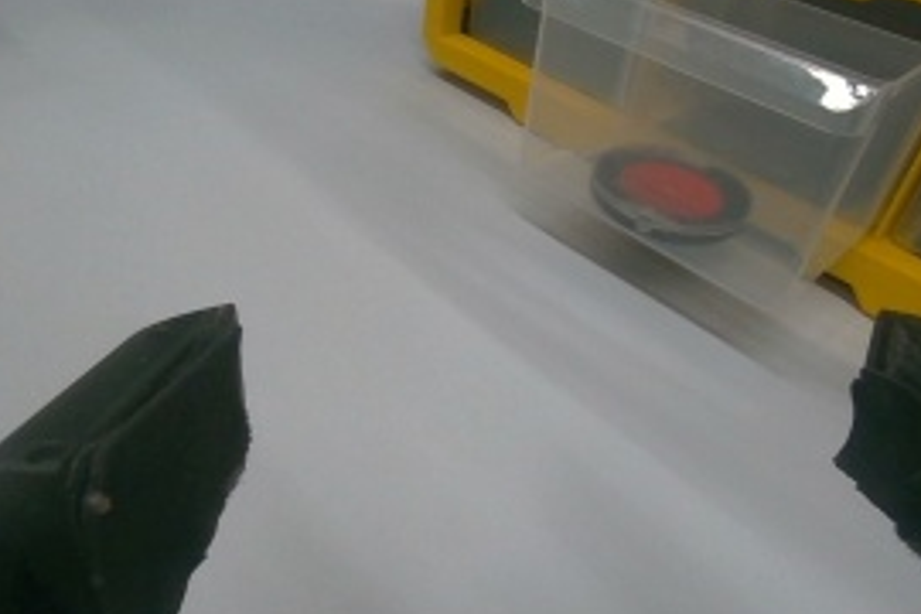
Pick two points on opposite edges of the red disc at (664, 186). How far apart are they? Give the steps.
Real span ≈ 3.8 cm
Endpoints: (622, 172), (725, 207)
Span in pixels = sqrt((725 - 622)^2 + (207 - 172)^2) = 109 px
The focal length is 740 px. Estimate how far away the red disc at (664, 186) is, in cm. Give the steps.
Distance = focal length * real span / span in pixels = 740 * 3.8 / 109 = 25.8 cm
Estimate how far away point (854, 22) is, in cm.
24.8
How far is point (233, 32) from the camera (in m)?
0.43
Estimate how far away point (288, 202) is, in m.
0.30
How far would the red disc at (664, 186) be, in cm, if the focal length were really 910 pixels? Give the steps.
Distance = focal length * real span / span in pixels = 910 * 3.8 / 109 = 31.7 cm
